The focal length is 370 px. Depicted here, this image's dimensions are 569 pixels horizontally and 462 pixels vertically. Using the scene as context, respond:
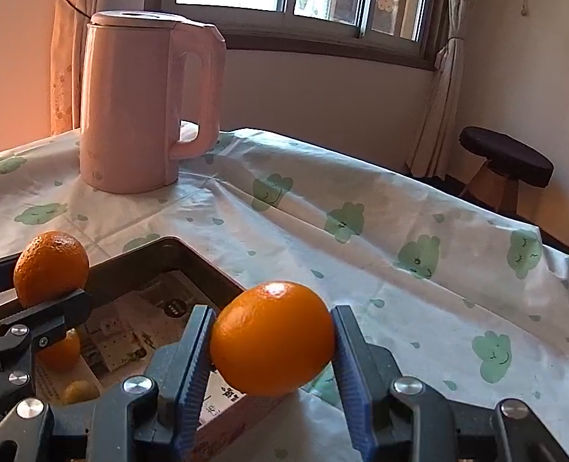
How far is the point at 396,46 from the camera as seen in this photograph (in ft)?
5.991

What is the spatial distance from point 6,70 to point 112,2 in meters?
0.358

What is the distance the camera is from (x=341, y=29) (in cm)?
153.8

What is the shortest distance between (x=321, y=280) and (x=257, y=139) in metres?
0.231

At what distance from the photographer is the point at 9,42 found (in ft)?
2.275

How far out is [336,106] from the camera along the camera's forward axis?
167.7 cm

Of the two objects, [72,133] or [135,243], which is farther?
[72,133]

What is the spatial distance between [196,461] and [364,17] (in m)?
1.894

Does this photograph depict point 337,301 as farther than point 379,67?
No

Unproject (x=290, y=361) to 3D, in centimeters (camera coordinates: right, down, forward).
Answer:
(0.2, 3.7, 9.8)

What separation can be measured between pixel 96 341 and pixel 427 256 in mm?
327

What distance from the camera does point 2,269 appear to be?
14.9cm

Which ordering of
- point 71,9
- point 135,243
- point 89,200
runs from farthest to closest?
point 71,9, point 89,200, point 135,243

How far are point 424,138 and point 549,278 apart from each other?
81.17 inches

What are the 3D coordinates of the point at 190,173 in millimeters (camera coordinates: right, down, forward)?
(-125, -76, 477)

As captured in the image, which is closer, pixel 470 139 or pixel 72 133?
pixel 72 133

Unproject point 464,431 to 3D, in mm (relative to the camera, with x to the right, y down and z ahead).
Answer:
(41, 45, 66)

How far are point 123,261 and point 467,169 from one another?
2.368m

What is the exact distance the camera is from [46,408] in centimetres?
6.3

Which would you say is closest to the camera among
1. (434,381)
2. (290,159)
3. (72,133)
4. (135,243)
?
(434,381)

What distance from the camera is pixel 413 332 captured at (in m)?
0.302

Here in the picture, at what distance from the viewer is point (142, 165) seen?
16.36 inches

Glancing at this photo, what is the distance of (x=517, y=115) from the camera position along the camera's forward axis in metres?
1.952
